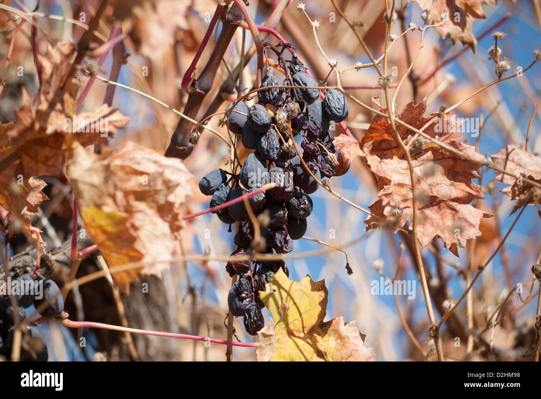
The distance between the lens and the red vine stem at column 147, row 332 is 0.31 metres.
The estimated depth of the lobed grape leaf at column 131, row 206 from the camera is 0.27 metres.
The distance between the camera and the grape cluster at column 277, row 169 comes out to 0.30 metres.
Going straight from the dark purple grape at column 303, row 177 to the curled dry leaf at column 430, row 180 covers 0.07 metres.
